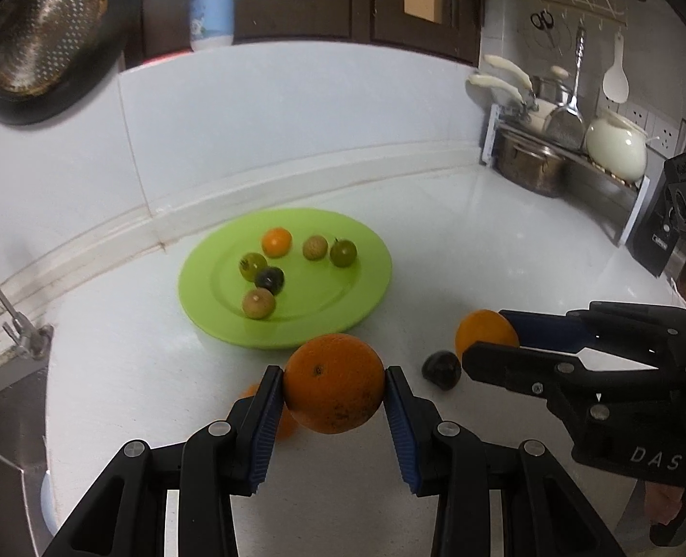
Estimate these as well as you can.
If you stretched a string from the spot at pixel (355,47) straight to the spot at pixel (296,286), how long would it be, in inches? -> 14.4 in
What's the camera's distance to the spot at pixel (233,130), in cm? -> 33.3 cm
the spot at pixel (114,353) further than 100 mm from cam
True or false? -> True
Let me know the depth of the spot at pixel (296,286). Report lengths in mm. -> 281 mm
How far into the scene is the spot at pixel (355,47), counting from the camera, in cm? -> 34.2 cm
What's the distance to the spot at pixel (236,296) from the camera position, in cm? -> 26.8 cm
